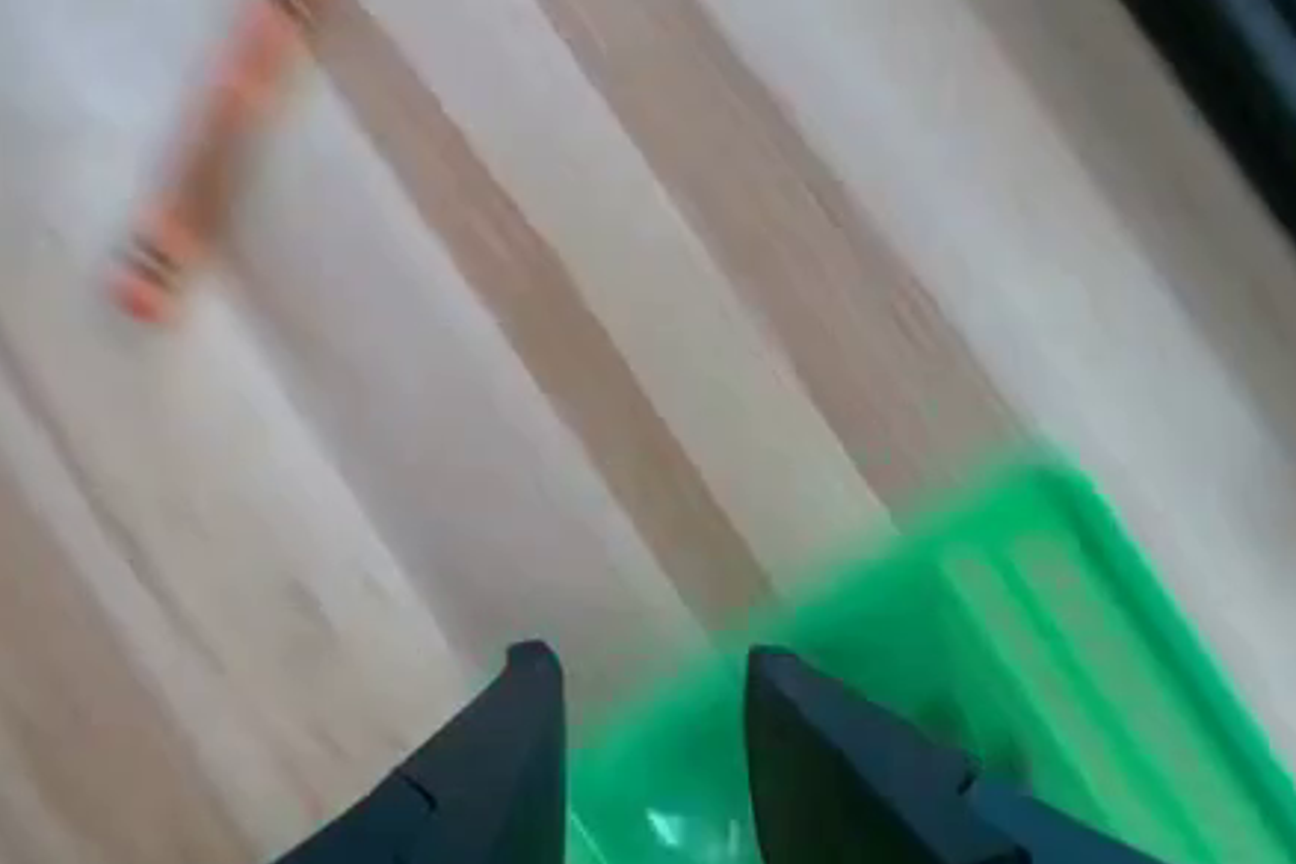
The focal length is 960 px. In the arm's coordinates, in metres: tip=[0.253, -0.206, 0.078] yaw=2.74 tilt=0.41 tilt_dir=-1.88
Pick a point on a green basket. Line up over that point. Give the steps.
Green basket: pixel (1004, 625)
Where the gripper would land: (645, 638)
Gap right in the image ≈ 0.068 m
Gap up in the image ≈ 0.004 m
Image right, in the arm's axes = (cos(yaw), sin(yaw)) = (cos(2.74), sin(2.74)) = (-0.920, 0.391)
Image up, in the arm's axes = (-sin(yaw), cos(yaw)) = (-0.391, -0.920)
Move = gap right × image right + gap up × image up = 0.068 × (-0.920, 0.391) + 0.004 × (-0.391, -0.920) = (-0.064, 0.023) m
New position = tip + move = (0.253, -0.206) + (-0.064, 0.023) = (0.189, -0.183) m
Distance to move = √((-0.064)² + 0.023²) = 0.068 m
Lined up before the move (within 0.02 m)? 0.068 ≥ 0.02, so no
